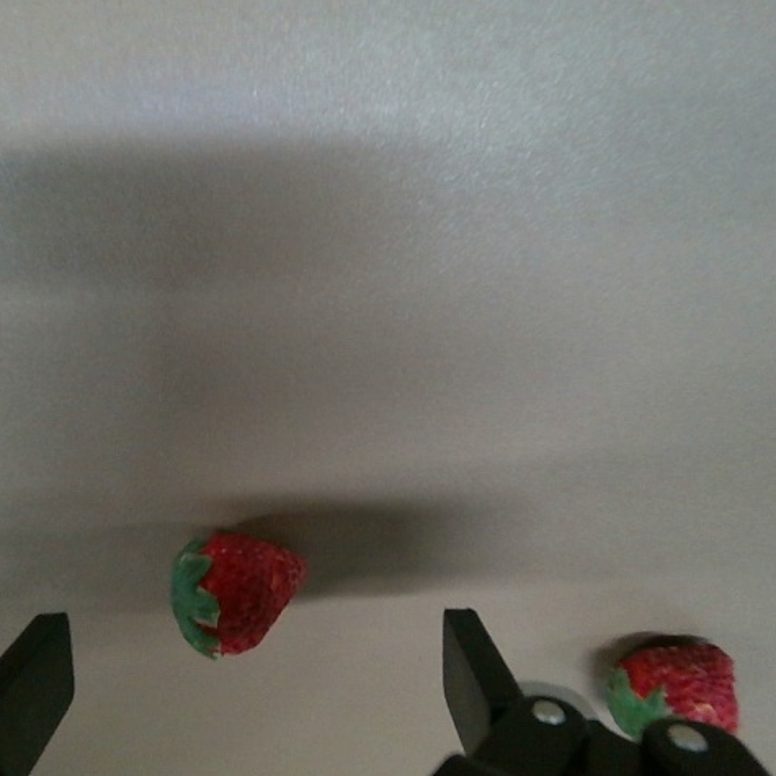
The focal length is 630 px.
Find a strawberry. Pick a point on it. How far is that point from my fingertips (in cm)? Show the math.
Where the fingertips would meet: at (258, 621), depth ≈ 16.4 cm
Strawberry: at (236, 580), depth ≈ 16.6 cm
Forward = object depth - fingertip depth = 16.6 - 16.4 = 0.2 cm
Right of the fingertips ≈ -0.6 cm
Down from the fingertips ≈ -1.0 cm
Distance = sqrt(forward^2 + right^2 + down^2) = sqrt(0.2^2 + (-0.6)^2 + (-1.0)^2) = 1.2 cm
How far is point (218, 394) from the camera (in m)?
0.164
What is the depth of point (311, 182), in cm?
14.6
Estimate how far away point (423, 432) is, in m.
0.167
